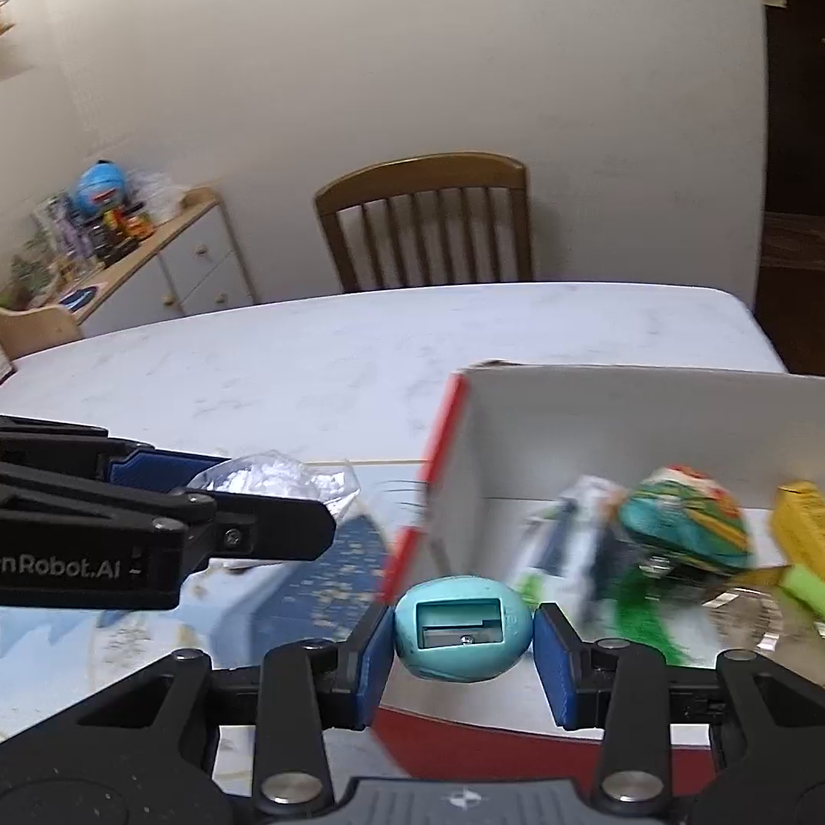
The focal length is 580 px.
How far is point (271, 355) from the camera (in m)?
0.620
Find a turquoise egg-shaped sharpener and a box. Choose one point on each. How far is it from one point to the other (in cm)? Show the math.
Turquoise egg-shaped sharpener: at (458, 627), depth ≈ 14.2 cm
Box: at (518, 435), depth ≈ 37.0 cm
Difference in the image plane ≈ 7.4 cm
Depth difference = 37.0 − 14.2 = 22.8 cm
Straight-line distance = √(difference in the image plane² + depth difference²) = √(7.4² + 22.8²) = 24.0 cm
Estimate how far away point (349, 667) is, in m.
0.096
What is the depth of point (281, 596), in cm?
38.1
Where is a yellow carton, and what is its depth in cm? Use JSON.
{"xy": [811, 536], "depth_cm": 30.4}
